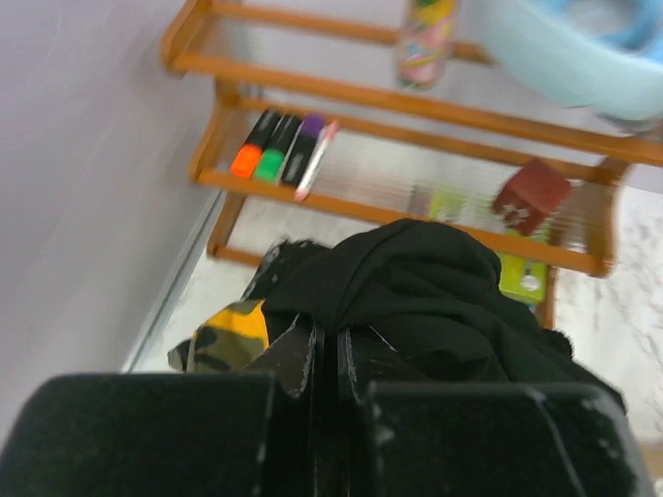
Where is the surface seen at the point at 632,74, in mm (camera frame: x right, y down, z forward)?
(189, -113, 257)

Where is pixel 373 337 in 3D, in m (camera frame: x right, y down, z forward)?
(0.009, 0.021, 0.099)

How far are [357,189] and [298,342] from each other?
0.53m

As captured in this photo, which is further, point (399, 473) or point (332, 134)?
point (332, 134)

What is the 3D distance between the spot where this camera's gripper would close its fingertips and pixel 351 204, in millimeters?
325

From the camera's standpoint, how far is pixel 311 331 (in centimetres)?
10.2

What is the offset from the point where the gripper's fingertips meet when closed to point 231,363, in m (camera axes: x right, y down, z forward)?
(-0.088, 0.078, 0.192)

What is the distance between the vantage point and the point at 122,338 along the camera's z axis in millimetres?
561

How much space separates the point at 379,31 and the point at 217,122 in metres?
0.23

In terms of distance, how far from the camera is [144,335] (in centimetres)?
58.5

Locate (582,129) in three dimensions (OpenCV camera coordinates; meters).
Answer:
(0.217, -0.106, 0.355)

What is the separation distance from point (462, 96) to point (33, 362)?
0.52 metres

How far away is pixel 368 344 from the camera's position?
0.09 m

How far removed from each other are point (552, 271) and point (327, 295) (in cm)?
52.5

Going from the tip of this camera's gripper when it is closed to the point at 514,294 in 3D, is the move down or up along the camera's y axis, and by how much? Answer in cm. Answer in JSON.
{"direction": "down", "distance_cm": 4.0}

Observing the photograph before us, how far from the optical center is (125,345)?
569mm

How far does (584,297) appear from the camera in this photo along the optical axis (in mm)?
595

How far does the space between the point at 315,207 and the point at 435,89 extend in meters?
0.18

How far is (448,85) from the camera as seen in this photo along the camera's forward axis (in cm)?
39.2

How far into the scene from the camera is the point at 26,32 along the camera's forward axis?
32.8 cm

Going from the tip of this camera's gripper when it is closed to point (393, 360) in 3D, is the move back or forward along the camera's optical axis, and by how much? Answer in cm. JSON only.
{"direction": "back", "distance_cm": 6.6}

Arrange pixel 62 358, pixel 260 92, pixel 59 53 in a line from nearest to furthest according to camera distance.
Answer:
pixel 59 53 → pixel 62 358 → pixel 260 92

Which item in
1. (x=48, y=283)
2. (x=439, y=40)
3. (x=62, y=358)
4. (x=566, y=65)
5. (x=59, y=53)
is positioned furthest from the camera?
(x=62, y=358)

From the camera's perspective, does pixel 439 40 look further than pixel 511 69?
Yes

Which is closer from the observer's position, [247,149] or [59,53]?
[59,53]

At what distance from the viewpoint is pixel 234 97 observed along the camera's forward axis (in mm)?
516

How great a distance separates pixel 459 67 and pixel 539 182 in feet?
0.48
